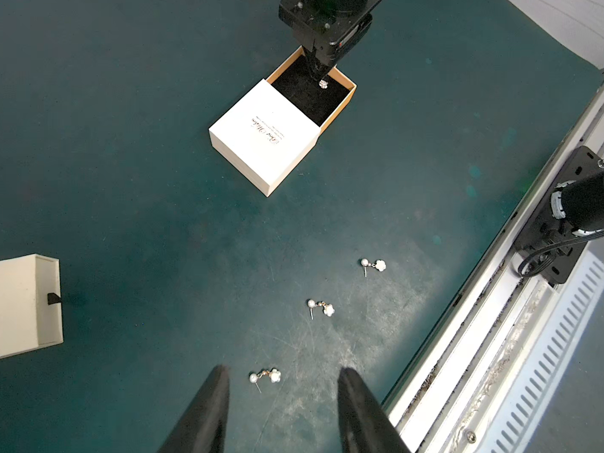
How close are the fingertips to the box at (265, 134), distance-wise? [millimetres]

The gap is 269 mm.

